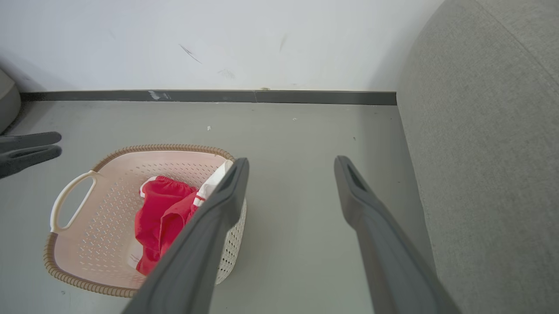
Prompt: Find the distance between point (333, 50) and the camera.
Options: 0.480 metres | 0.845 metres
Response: 0.480 metres

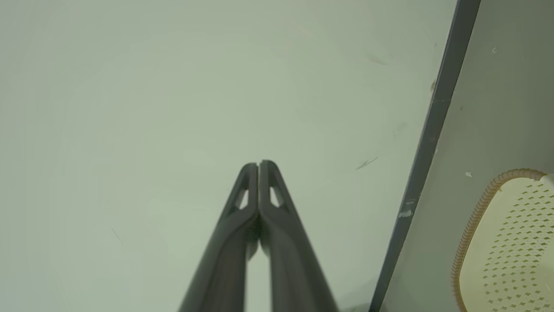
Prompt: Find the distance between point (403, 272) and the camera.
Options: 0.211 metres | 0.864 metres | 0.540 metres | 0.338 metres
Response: 0.864 metres

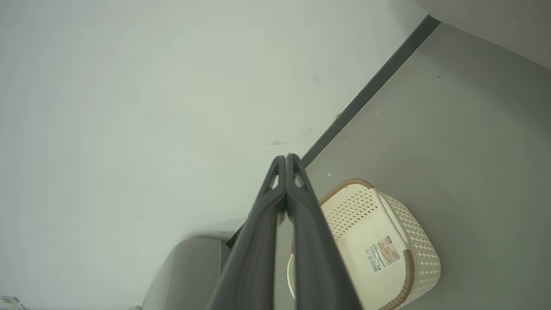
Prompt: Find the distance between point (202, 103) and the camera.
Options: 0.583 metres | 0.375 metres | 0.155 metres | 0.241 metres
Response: 0.583 metres

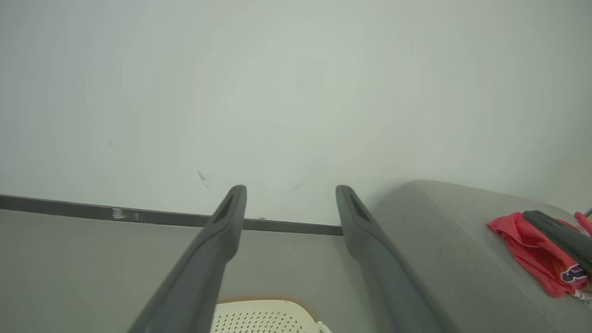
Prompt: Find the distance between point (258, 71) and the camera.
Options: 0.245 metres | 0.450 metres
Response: 0.450 metres

